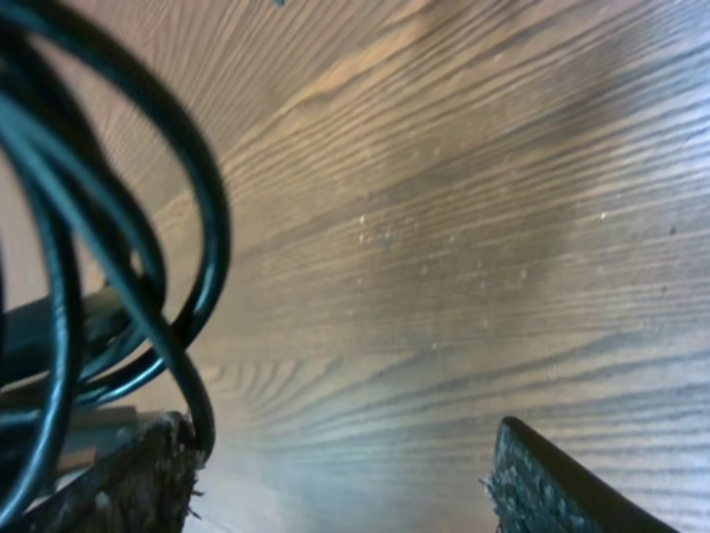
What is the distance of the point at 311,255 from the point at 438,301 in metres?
0.100

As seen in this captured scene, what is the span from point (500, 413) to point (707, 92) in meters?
0.161

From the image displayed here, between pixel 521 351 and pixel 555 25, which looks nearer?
pixel 555 25

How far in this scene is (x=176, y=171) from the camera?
42.0cm

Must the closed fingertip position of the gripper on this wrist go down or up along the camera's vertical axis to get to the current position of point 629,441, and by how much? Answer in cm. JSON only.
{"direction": "down", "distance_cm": 3.8}

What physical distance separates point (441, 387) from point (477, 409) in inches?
0.89

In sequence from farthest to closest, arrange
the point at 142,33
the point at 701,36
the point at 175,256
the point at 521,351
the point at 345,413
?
1. the point at 175,256
2. the point at 142,33
3. the point at 345,413
4. the point at 521,351
5. the point at 701,36

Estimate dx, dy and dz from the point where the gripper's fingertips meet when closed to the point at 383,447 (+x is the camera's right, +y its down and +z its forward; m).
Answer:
(0.019, 0.083, 0.217)

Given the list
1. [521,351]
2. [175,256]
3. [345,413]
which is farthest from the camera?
[175,256]

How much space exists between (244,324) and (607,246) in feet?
0.961

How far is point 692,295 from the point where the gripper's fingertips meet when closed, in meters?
0.143

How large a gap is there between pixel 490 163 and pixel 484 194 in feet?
0.046

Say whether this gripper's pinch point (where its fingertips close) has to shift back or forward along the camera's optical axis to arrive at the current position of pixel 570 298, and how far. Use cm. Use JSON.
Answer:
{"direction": "forward", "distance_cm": 10.5}

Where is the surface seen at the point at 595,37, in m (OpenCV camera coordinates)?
(0.086, -0.082, 0.170)

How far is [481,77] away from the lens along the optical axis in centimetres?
20.3

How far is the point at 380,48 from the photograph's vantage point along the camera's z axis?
236 millimetres

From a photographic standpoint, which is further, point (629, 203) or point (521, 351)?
point (521, 351)

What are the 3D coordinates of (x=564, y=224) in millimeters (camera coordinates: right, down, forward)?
(85, -17, 195)

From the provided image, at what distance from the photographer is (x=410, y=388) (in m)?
0.281

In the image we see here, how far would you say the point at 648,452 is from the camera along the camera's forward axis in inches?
7.59

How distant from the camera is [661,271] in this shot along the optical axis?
0.174 meters

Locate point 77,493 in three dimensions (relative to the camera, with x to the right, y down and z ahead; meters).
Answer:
(-0.036, 0.030, 0.062)

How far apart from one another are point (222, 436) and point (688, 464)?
16.51 inches

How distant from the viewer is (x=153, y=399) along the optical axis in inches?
24.69

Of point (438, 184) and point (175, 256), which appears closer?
point (438, 184)

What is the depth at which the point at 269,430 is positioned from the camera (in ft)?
1.371

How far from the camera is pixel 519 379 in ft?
0.746
